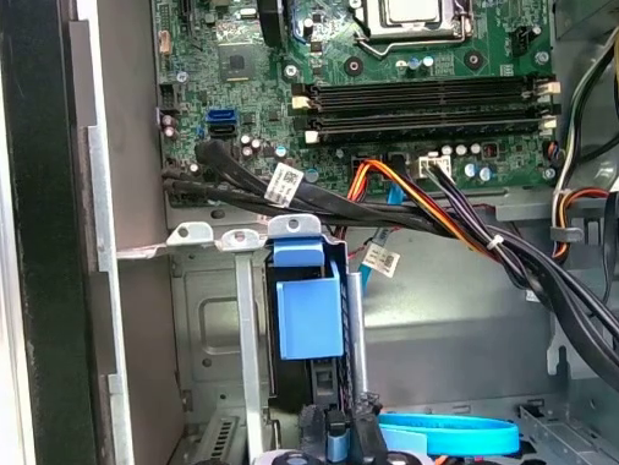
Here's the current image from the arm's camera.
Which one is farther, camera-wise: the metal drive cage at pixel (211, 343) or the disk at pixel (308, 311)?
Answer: The metal drive cage.
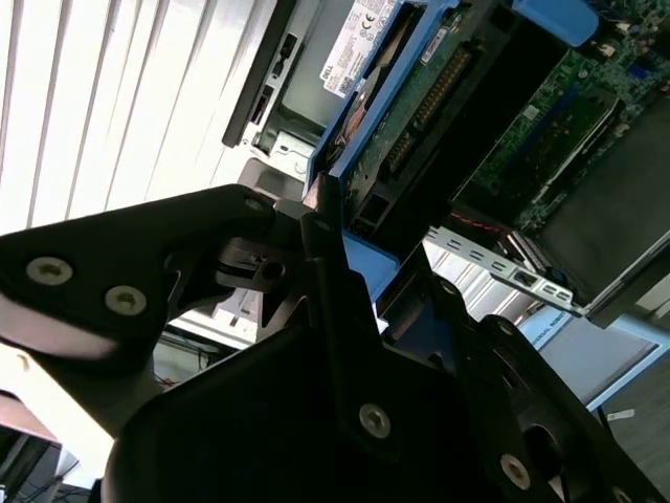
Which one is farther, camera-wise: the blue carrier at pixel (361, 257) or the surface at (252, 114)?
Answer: The surface at (252, 114).
